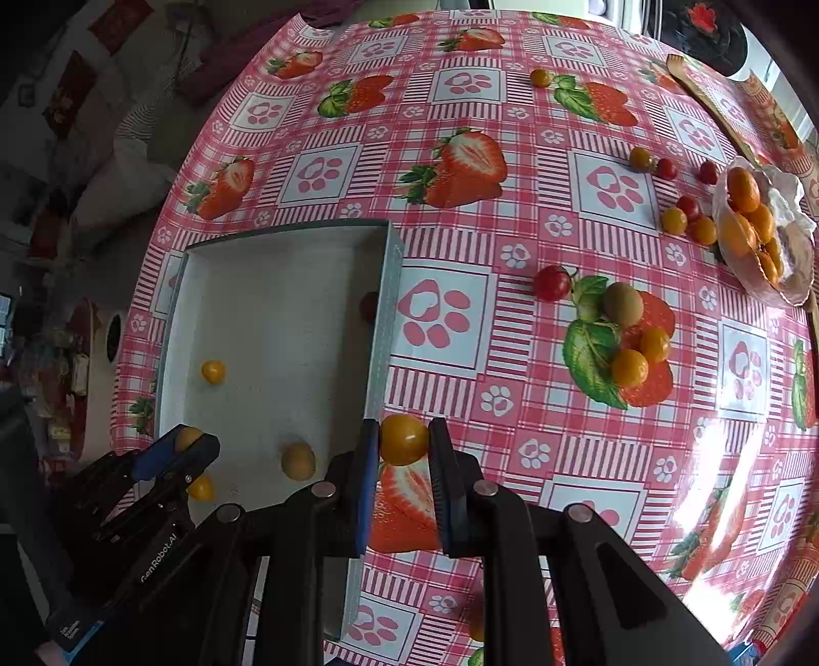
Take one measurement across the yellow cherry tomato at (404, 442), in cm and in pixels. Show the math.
Real size ~ 2.0 cm
Opposite edges: (404, 414), (404, 465)
Size in pixels = 465 - 414 = 51 px
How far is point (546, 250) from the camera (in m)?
0.18
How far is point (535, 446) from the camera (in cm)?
17.0
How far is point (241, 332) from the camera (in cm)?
23.7
